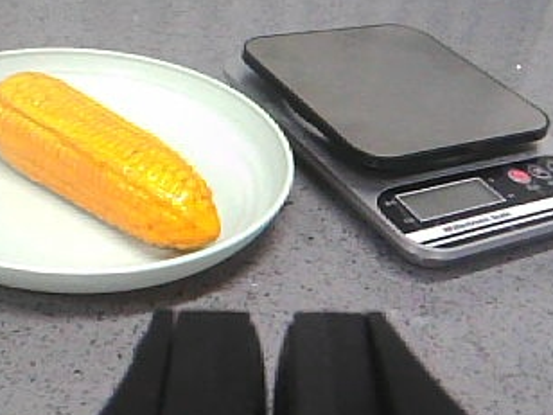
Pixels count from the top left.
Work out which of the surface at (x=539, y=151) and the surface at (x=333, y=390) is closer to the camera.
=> The surface at (x=333, y=390)
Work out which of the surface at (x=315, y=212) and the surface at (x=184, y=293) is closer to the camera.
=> The surface at (x=184, y=293)
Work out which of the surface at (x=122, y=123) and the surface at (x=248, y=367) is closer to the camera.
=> The surface at (x=248, y=367)
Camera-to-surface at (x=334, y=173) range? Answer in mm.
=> 430 millimeters
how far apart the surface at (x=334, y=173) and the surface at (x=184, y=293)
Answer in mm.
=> 104 millimeters
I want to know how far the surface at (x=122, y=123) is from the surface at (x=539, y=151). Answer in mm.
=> 228 millimeters
